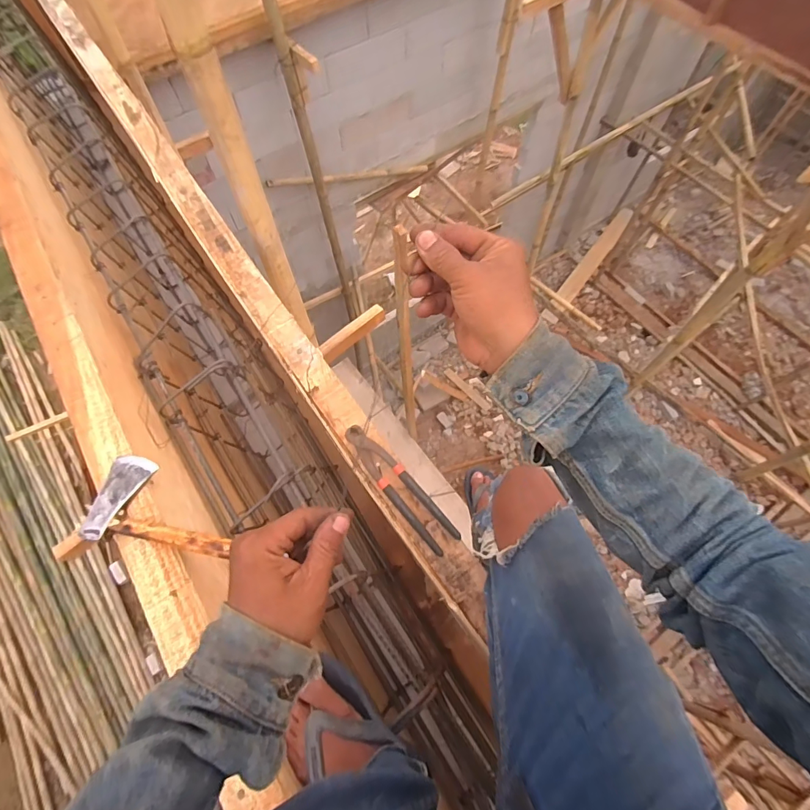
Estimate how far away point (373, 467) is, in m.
0.597
